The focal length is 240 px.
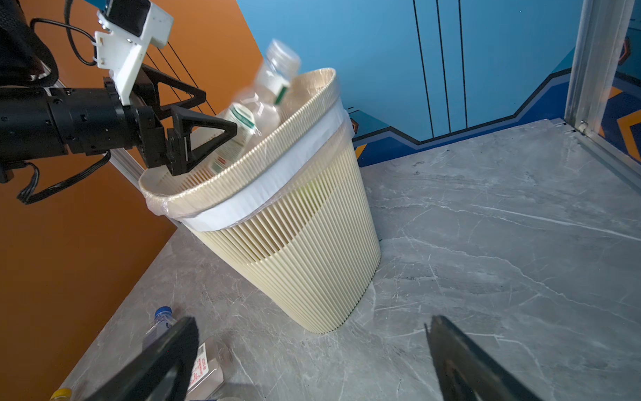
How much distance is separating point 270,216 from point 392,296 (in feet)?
0.832

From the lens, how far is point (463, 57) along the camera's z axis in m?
0.479

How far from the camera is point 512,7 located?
42.2cm

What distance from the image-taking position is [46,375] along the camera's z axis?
1.827 ft

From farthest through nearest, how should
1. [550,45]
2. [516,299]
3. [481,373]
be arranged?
[550,45] > [516,299] > [481,373]

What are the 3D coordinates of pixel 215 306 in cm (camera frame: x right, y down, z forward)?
(-22.9, 21.5, 51.0)

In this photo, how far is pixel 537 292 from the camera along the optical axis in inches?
12.14

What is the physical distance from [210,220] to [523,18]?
0.610 m

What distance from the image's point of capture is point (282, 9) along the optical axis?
0.467 m

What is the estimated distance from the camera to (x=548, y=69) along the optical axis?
47.3cm

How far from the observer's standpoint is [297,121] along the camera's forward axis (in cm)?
21.3

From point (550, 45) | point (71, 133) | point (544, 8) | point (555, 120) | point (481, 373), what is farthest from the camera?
point (555, 120)

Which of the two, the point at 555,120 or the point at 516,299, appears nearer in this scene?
the point at 516,299

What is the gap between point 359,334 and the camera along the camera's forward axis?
1.169 feet

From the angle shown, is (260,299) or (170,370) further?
(260,299)

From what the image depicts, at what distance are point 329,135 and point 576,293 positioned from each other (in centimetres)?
34.1

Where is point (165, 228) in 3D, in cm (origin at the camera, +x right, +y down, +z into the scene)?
(-60.0, 10.0, 89.0)

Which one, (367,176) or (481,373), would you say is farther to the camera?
(367,176)

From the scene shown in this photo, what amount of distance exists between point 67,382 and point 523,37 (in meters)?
1.179

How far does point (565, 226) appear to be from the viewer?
0.348m

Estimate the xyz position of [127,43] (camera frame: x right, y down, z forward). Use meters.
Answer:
(-0.176, -0.134, 0.203)

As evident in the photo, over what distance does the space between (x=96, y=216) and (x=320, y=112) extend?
32.97 inches

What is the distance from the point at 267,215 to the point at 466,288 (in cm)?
30.0
